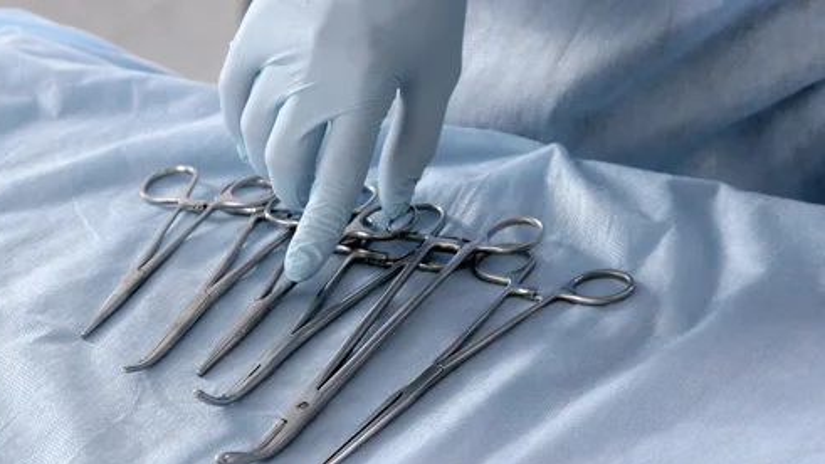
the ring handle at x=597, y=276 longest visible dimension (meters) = 0.035
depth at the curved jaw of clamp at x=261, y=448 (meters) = 0.773
